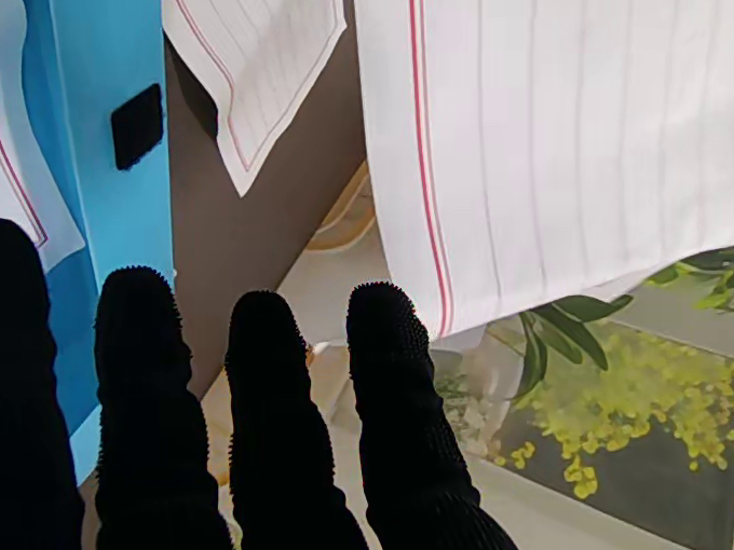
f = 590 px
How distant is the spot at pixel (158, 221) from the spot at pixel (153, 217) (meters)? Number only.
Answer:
0.004
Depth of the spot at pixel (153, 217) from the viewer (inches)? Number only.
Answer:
8.6
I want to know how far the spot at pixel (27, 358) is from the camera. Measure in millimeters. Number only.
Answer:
77
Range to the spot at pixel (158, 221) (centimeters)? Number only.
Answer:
22.3
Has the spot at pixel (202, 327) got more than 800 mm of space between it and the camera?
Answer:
nope
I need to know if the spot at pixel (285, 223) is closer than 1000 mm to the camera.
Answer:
yep
